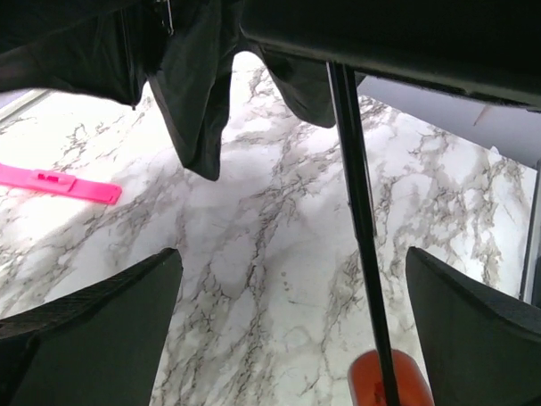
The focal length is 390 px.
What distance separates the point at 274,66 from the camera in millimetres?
272

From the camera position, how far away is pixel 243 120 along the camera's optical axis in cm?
59.8

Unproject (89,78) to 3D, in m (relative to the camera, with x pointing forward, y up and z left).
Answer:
(0.294, 0.089, 0.130)

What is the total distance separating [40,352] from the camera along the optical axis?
75 millimetres

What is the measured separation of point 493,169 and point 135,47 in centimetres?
54.3

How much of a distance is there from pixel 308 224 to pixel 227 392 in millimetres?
217

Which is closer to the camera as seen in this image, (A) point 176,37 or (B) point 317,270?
(A) point 176,37

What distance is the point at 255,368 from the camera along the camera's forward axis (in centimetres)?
38.9

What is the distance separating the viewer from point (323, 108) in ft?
1.001

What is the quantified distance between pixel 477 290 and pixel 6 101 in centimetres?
66.2

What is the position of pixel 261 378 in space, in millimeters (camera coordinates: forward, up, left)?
(384, -175, 8)

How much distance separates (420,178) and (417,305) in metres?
0.466

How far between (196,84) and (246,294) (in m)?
0.240

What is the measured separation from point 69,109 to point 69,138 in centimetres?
5.9

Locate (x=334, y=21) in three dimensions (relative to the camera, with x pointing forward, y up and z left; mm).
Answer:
(85, 40, -14)

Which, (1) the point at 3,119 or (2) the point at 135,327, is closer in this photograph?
(2) the point at 135,327

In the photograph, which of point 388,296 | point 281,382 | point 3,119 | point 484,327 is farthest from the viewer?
point 3,119

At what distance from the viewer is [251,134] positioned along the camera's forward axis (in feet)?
1.916

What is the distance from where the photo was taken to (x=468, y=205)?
533 mm

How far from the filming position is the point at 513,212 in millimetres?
532

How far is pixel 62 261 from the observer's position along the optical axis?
1.463 feet

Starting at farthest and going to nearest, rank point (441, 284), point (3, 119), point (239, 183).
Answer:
point (3, 119) → point (239, 183) → point (441, 284)

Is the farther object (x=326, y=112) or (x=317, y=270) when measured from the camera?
(x=317, y=270)
